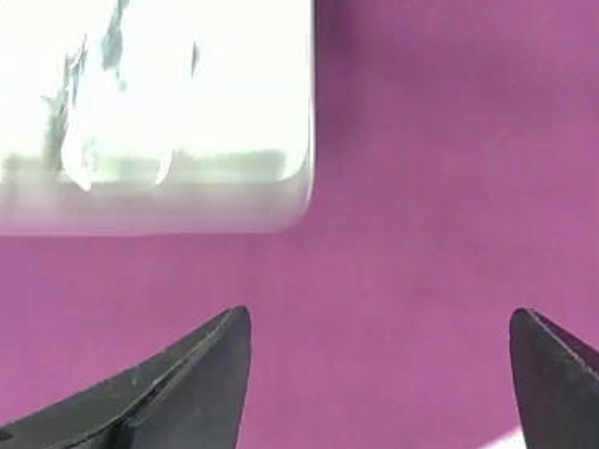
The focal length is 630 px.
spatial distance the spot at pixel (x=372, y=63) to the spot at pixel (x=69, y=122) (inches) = 3.9
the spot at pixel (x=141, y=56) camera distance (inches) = 7.9
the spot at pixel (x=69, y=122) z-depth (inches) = 8.5
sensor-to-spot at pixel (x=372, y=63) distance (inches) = 7.9
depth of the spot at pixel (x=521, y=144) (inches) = 8.4
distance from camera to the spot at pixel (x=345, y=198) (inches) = 9.0
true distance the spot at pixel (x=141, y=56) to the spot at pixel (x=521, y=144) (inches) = 5.0
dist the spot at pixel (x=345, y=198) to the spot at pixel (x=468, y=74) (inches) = 2.4
